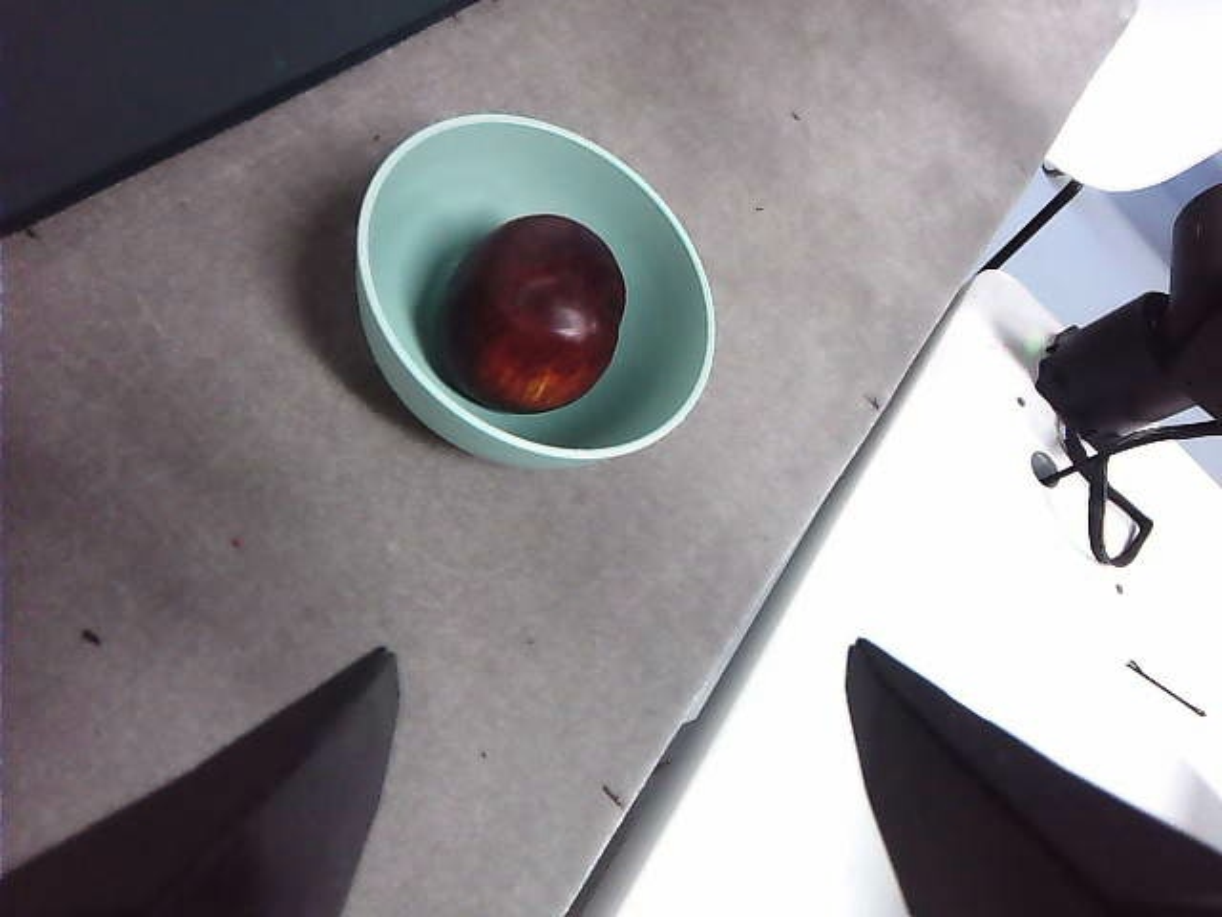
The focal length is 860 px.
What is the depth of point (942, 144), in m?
0.51
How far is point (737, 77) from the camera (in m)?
0.44
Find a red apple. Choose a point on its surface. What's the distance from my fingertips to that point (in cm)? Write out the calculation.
Where the fingertips would meet: at (632, 667), depth ≈ 12.3 cm
Red apple: at (537, 295), depth ≈ 26.4 cm
Forward = object depth - fingertip depth = 26.4 - 12.3 = 14.1 cm
Right of the fingertips ≈ -2.8 cm
Down from the fingertips ≈ -8.0 cm
Straight-line distance = √(forward² + right² + down²) = √(14.1² + (-2.8)² + (-8.0)²) = 16.5 cm
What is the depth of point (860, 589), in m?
0.36
